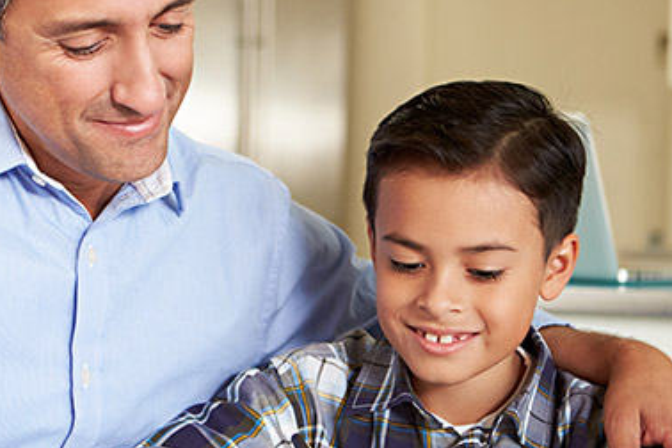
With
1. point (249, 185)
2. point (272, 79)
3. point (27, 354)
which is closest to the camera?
point (27, 354)

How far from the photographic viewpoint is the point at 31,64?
3.76ft

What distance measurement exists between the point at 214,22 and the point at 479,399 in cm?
325

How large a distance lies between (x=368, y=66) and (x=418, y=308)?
14.1ft

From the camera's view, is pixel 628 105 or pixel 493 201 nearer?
pixel 493 201

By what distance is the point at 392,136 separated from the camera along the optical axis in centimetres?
132

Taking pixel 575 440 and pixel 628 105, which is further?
pixel 628 105

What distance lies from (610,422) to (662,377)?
6 centimetres

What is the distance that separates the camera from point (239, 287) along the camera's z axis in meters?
1.39

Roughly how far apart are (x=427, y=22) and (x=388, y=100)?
335 millimetres

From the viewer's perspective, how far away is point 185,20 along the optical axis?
1.17 m

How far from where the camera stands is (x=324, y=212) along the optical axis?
5.26 metres

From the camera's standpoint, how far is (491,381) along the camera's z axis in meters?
1.34

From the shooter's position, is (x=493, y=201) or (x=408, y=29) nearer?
(x=493, y=201)

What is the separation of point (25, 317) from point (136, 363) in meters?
0.12

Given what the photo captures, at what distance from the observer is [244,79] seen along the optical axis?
15.3 feet

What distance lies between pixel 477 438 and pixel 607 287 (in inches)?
38.7

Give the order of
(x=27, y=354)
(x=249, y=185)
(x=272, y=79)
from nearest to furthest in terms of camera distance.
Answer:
(x=27, y=354) < (x=249, y=185) < (x=272, y=79)

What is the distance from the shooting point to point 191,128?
4.40 m

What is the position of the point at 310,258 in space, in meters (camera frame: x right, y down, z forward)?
(-0.03, 0.04, 1.48)

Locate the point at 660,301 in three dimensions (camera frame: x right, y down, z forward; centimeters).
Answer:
(49, 12, 209)

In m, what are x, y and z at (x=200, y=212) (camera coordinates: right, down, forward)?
(-0.13, -0.01, 1.37)

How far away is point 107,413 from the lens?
1.24m
